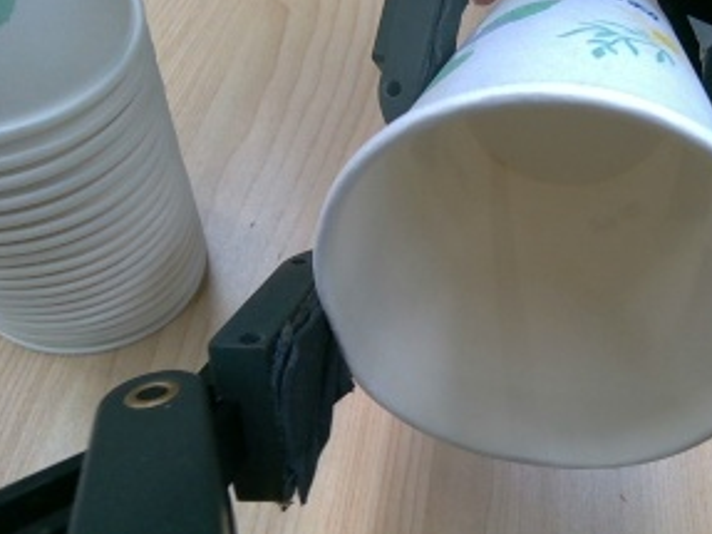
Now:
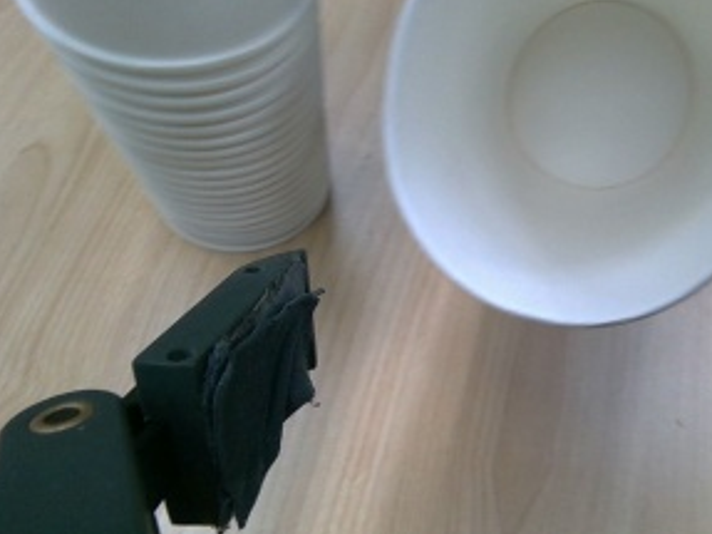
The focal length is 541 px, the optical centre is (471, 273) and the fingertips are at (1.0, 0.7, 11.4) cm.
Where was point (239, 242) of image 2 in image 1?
[87, 342]
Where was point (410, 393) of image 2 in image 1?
[312, 507]
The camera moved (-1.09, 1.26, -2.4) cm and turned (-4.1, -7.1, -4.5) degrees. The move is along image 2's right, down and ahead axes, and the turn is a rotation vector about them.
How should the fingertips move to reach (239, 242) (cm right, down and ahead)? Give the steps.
In image 1: (87, 342)
Lens distortion: small
Without the rotation = (87, 342) rotated by (4.1, 7.1, 4.5) degrees = (179, 274)
Parallax in x = 179 - 239 = -60 px
Pixels from centre = 179 - 471 = -292 px
Depth = (focal length * move right - pixels from centre * move ahead) / parallax = (541 * (-1.09) - (-292) * (-2.4)) / (-60) = (-589.69 - 700.8) / (-60) = -1290.49 / (-60) = 21.5 cm
Right of the camera = (x - centre x) * depth / focal length = (239 - 471) * 21.5 / 541 = -9.2 cm
Down from the camera = (y - centre y) * depth / focal length = (242 - 273) * 21.5 / 541 = -1.2 cm
From the fingertips = (right, down, depth) - fingertips = (-9.2, -1.2, 21.5) - (1.0, 0.7, 11.4) = (-10.2, -1.9, 10.1) cm
Between the fingers? no
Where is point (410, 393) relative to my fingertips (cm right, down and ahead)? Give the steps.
In image 1: (312, 507)
Lens distortion: small
Without the rotation = (312, 507) rotated by (4.1, 7.1, 4.5) degrees = (371, 447)
Parallax in y = 447 - 393 = 54 px
Pixels from centre = 447 - 273 = 174 px
Depth = (focal length * move down - pixels from centre * move ahead) / parallax = (541 * 1.26 - 174 * (-2.4)) / 54 = (681.66 - (-417.6)) / 54 = 1099.26 / 54 = 20.4 cm
Right of the camera = (x - centre x) * depth / focal length = (410 - 471) * 20.4 / 541 = -2.3 cm
Down from the camera = (y - centre y) * depth / focal length = (393 - 273) * 20.4 / 541 = 4.5 cm
From the fingertips = (right, down, depth) - fingertips = (-2.3, 4.5, 20.4) - (1.0, 0.7, 11.4) = (-3.3, 3.8, 9.0) cm
Between the fingers? no
